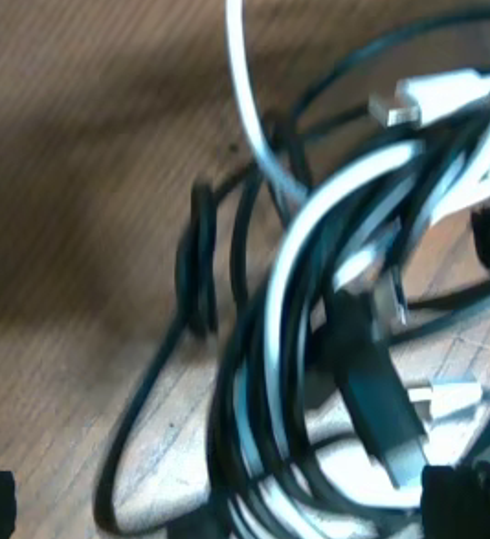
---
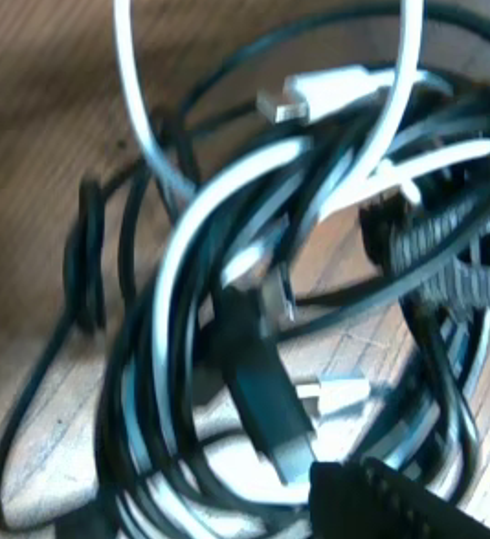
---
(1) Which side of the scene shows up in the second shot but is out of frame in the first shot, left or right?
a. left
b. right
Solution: b
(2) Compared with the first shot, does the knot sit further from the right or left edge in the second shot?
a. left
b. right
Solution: b
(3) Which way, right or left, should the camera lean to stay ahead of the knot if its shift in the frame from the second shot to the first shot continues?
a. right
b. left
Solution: a
